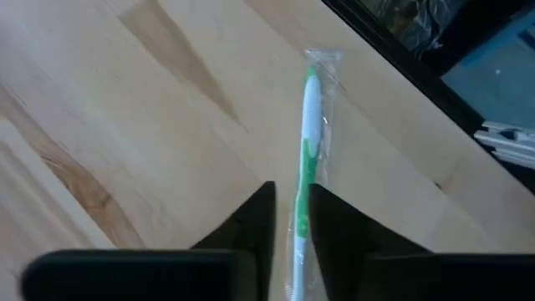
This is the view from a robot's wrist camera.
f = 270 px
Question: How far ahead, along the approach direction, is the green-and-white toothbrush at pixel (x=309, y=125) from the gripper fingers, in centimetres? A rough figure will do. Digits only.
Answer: 9

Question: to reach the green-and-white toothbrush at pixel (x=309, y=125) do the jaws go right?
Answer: Yep

